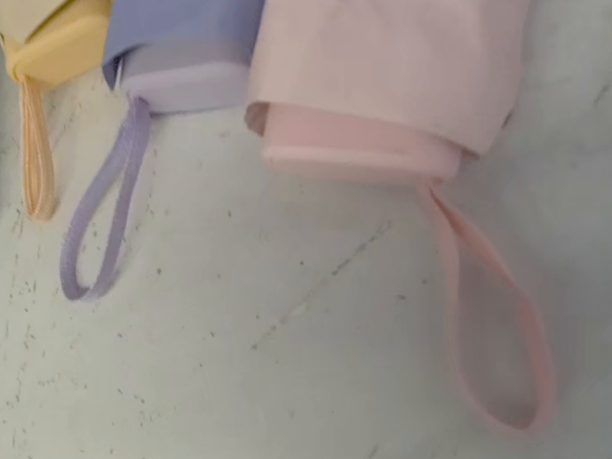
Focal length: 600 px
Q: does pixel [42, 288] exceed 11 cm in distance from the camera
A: Yes.
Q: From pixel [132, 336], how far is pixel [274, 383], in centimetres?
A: Approximately 5.5 cm.
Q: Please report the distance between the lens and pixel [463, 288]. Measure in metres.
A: Approximately 0.186 m.
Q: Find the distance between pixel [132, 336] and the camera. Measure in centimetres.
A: Approximately 21.0 cm.
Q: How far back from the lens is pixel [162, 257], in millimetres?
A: Approximately 216 mm.
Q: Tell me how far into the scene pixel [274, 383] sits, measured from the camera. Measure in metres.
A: Approximately 0.193 m.
